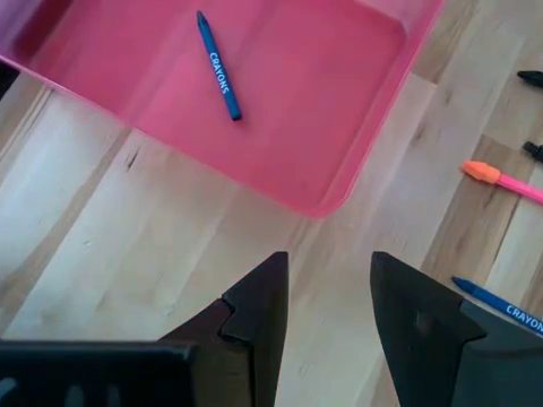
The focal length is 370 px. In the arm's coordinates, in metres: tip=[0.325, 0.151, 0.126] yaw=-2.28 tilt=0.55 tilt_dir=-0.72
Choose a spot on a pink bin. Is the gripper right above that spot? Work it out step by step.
Pink bin: at (311, 102)
Spot straight below the gripper: (317, 276)
Offset right in the picture: about -0.003 m
Offset up in the picture: about 0.125 m
Picture right, in the arm's axes = (cos(yaw), sin(yaw)) = (cos(-2.28), sin(-2.28)) = (-0.651, -0.759)
Picture up, in the arm's axes = (-sin(yaw), cos(yaw)) = (0.759, -0.651)
Move = offset right * picture right + offset up * picture up = -0.003 * (-0.651, -0.759) + 0.125 * (0.759, -0.651) = (0.097, -0.079) m
New position = tip + move = (0.325, 0.151) + (0.097, -0.079) = (0.422, 0.072) m
Distance to move = sqrt(0.097^2 + (-0.079)^2) = 0.125 m
Lined up (within 0.02 m)? 0.125 >= 0.02, so no
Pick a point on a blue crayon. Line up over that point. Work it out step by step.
Blue crayon: at (216, 66)
Spot straight below the gripper: (317, 276)
Offset right in the picture: about -0.071 m
Offset up in the picture: about 0.147 m
Picture right, in the arm's axes = (cos(yaw), sin(yaw)) = (cos(-2.28), sin(-2.28)) = (-0.651, -0.759)
Picture up, in the arm's axes = (-sin(yaw), cos(yaw)) = (0.759, -0.651)
Move = offset right * picture right + offset up * picture up = -0.071 * (-0.651, -0.759) + 0.147 * (0.759, -0.651) = (0.158, -0.042) m
New position = tip + move = (0.325, 0.151) + (0.158, -0.042) = (0.483, 0.109) m
Distance to move = sqrt(0.158^2 + (-0.042)^2) = 0.163 m
Lined up before the move (within 0.02 m)? 0.163 >= 0.02, so no
